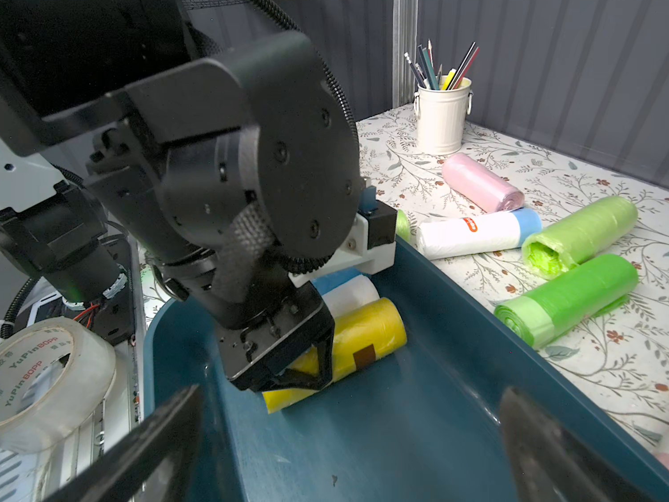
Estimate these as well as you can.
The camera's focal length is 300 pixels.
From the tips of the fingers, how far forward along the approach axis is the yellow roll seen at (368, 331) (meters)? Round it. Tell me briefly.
Roughly 0.14 metres.
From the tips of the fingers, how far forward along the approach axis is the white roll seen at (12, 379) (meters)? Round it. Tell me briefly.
Roughly 0.13 metres.
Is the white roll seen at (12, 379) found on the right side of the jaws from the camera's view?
No
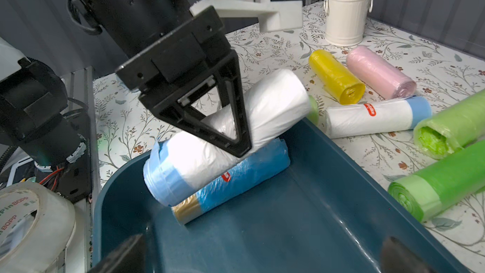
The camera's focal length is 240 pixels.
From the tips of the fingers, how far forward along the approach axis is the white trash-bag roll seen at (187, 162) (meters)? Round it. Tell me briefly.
Roughly 0.09 metres.
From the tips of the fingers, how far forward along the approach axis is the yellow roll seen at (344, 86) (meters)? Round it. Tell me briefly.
Roughly 0.32 metres.
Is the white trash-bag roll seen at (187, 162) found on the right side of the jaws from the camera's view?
No
